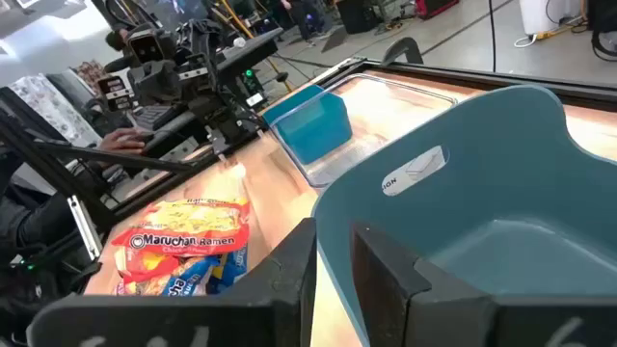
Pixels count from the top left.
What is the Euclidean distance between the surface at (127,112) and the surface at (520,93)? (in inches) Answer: 25.0
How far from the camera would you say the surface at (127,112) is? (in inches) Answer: 23.8
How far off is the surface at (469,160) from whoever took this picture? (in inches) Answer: 9.8
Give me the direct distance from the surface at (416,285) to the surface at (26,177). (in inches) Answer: 36.1
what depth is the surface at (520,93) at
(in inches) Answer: 8.6
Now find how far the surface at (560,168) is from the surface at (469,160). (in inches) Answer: 2.3
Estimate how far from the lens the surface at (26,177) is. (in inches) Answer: 27.6
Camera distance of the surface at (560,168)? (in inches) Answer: 8.7
